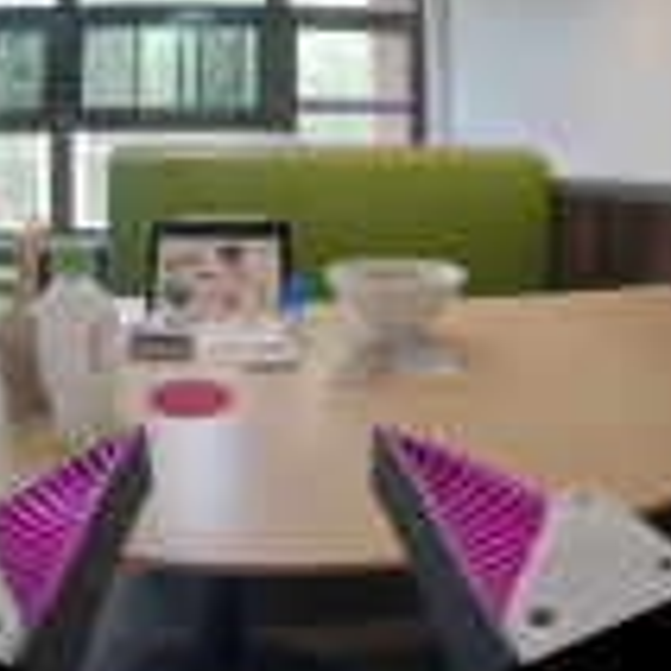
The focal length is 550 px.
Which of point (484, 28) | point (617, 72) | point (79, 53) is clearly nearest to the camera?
point (617, 72)

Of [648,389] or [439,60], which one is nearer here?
[648,389]

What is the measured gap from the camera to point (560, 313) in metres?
0.916

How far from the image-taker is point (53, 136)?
114.21 inches

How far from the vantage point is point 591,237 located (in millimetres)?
1385

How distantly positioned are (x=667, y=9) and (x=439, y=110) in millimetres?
2045

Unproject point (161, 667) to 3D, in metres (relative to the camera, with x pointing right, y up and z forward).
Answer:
(-0.341, -0.760, 1.010)

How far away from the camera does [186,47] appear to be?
296.9cm

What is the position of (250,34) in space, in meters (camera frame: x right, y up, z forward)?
(-0.501, 1.838, 3.027)

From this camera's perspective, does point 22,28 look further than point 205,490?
Yes

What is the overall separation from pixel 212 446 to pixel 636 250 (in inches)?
44.73

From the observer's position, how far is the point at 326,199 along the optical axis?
57.95 inches

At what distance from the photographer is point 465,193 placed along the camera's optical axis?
1511 mm

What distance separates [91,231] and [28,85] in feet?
3.327

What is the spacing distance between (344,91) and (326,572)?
11.025 ft

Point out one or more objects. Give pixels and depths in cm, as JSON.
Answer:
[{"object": "counter", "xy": [509, 401], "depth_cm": 57.3}, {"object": "small red disc", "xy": [186, 401], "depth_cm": 56.0}, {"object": "laptop", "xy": [218, 269], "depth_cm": 92.6}, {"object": "white bowl", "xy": [389, 307], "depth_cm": 70.9}]

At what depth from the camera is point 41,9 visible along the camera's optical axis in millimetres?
2607

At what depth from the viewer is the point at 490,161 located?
1509mm
